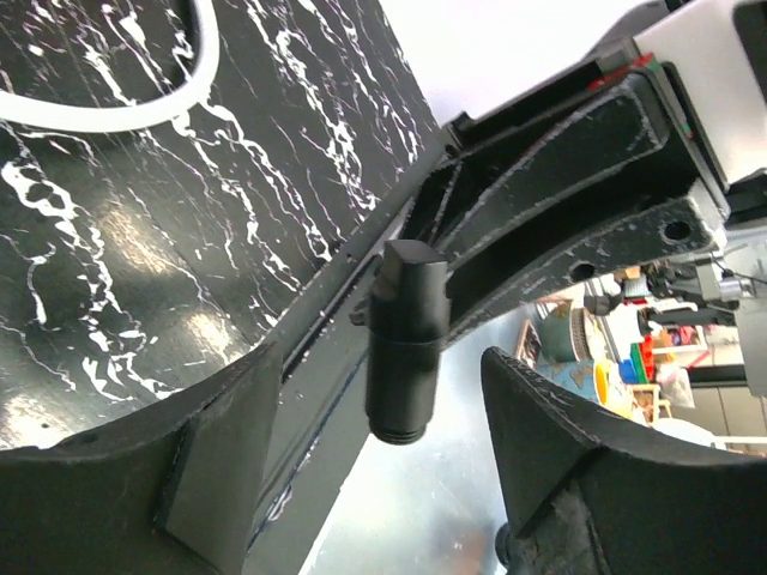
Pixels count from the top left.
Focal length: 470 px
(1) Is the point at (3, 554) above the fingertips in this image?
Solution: no
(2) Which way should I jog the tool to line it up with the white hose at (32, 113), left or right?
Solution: left
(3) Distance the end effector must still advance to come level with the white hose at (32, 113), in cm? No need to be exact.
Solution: around 15 cm
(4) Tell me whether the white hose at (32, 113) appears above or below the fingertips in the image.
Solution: above
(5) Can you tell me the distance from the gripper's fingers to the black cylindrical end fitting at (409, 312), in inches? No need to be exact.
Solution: around 1 in
